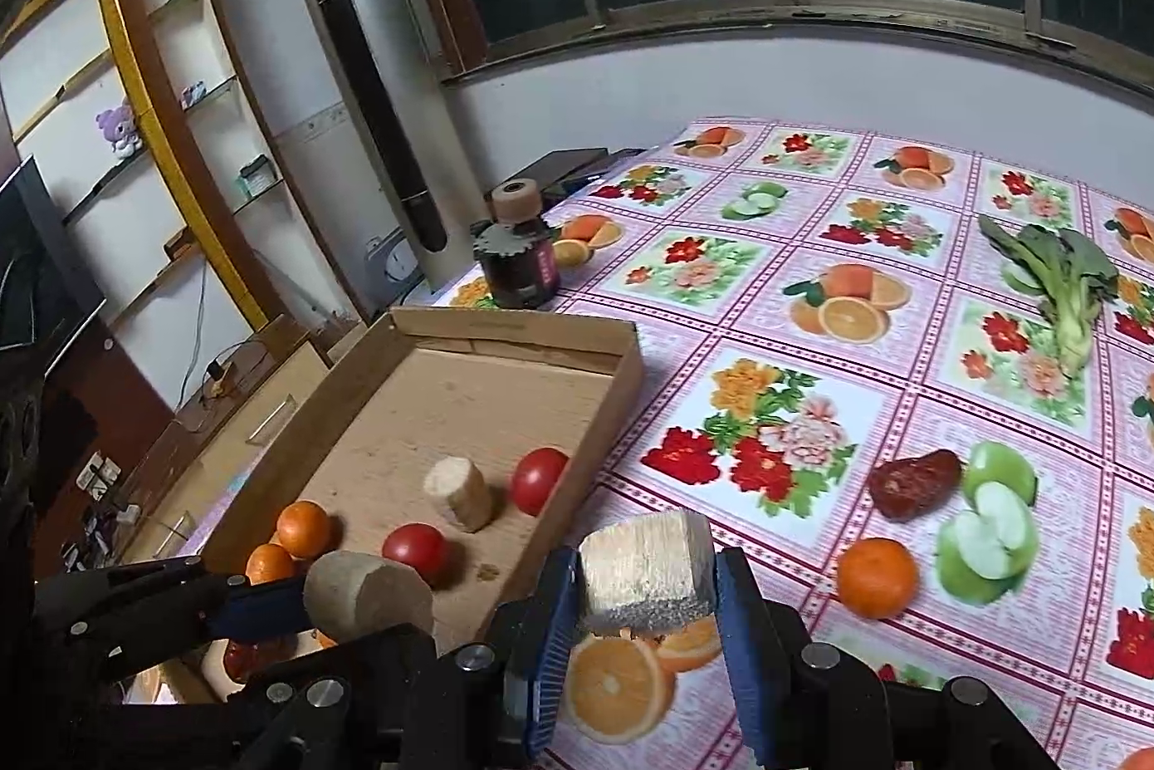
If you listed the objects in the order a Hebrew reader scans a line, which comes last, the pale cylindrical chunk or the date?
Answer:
the pale cylindrical chunk
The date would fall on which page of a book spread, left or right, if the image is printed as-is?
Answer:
right
